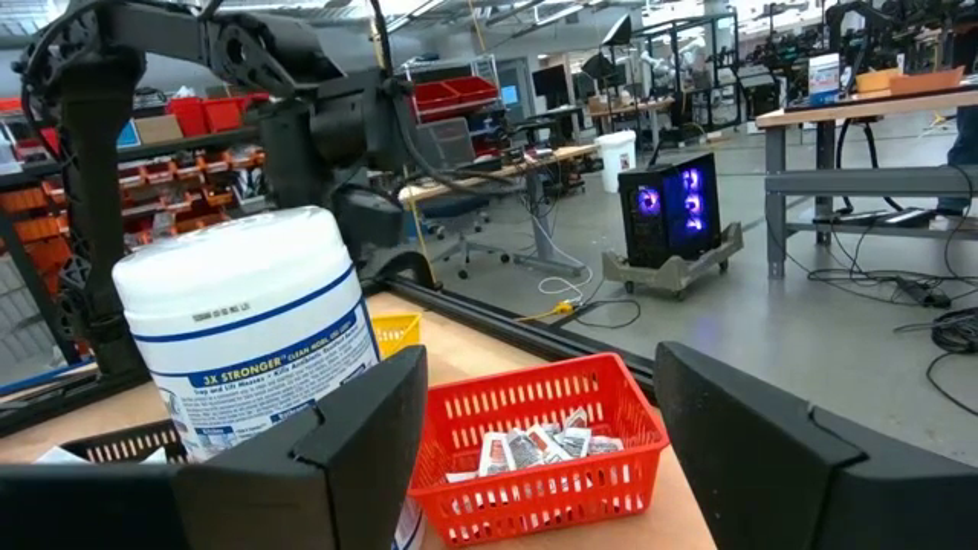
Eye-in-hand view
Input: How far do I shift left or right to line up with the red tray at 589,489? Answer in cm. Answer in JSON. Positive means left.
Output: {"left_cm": -4.6}
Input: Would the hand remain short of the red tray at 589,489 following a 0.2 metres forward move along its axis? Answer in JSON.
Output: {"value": false}
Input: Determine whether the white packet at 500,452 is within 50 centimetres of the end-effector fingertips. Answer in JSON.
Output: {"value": true}
